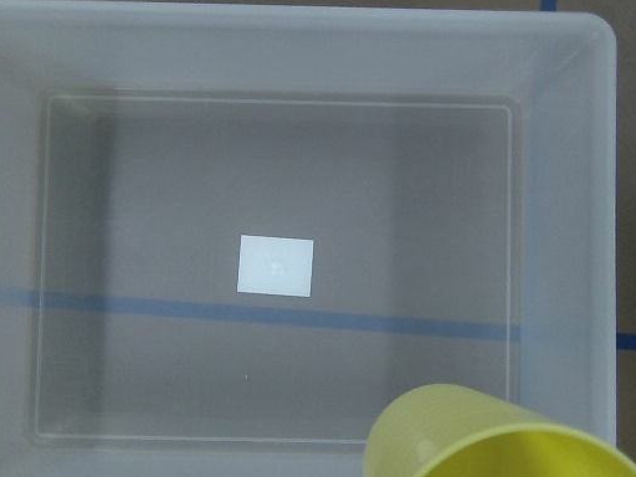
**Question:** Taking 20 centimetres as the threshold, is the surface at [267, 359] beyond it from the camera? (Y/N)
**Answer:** Y

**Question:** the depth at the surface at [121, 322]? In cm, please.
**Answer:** The surface at [121, 322] sits about 35.6 centimetres away.

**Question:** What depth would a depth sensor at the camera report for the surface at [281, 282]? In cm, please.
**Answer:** It's roughly 35.6 centimetres from the lens.

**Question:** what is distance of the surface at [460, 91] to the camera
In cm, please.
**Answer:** The camera is 35.3 centimetres from the surface at [460, 91].

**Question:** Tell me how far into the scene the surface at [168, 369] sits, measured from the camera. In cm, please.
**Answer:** The surface at [168, 369] sits about 35.5 centimetres away.

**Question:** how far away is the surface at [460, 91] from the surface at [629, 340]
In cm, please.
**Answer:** roughly 18.7 centimetres

